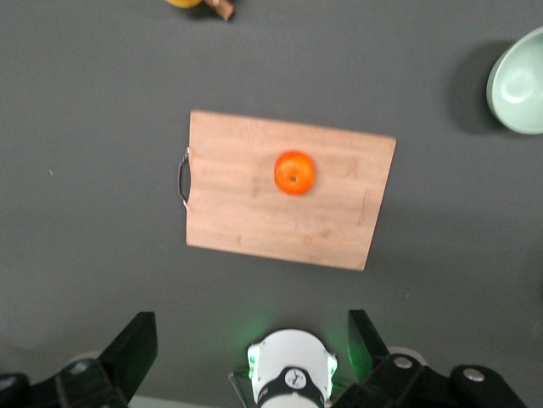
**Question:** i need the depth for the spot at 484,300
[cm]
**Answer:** Close to 61.4 centimetres.

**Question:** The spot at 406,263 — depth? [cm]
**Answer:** Roughly 60.0 centimetres from the viewpoint.

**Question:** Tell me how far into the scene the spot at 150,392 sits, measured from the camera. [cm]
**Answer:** Approximately 74.8 centimetres.

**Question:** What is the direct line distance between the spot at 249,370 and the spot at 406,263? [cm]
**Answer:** Roughly 38.9 centimetres.

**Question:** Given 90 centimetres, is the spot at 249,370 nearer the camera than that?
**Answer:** Yep

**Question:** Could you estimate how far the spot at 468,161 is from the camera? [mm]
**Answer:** The spot at 468,161 sits about 534 millimetres away.

